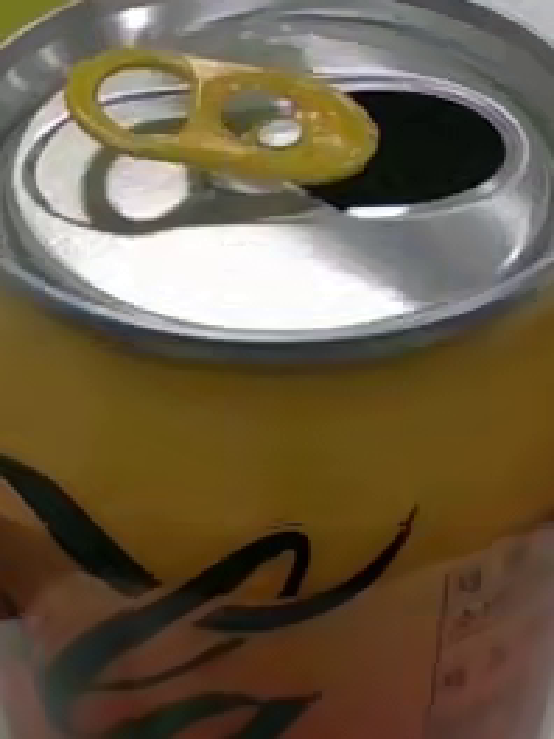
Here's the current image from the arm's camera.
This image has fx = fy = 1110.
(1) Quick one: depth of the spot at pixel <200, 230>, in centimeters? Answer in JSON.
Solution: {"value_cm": 7.9}
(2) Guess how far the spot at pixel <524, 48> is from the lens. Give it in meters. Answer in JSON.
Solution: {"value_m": 0.092}
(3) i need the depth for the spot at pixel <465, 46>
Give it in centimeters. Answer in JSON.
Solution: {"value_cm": 9.4}
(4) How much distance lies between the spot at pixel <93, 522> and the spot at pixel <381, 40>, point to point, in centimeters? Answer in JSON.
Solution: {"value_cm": 4.8}
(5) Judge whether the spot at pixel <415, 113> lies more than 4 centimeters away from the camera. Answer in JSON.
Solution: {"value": true}
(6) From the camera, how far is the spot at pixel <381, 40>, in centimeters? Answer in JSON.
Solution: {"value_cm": 9.5}
